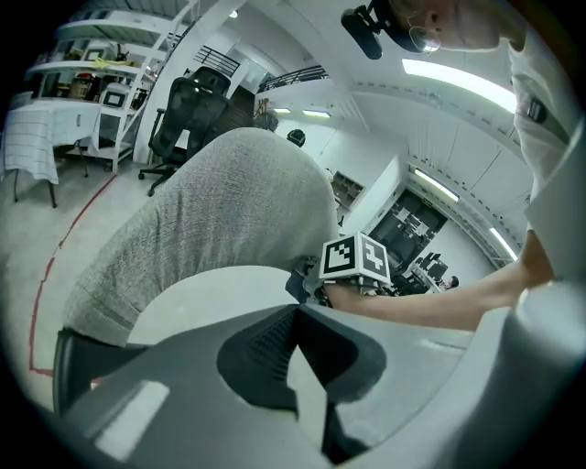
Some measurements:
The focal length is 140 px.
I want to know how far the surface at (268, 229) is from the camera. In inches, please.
11.0 inches from the camera.
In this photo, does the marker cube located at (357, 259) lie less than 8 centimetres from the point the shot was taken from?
No
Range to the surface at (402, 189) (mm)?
Estimated at 3831 millimetres.
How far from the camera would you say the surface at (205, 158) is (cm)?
I'd estimate 14.3 centimetres.
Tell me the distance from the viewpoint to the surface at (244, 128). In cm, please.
It's roughly 16.8 centimetres from the lens.
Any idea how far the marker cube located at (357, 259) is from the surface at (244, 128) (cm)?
Estimated: 24.4 centimetres.
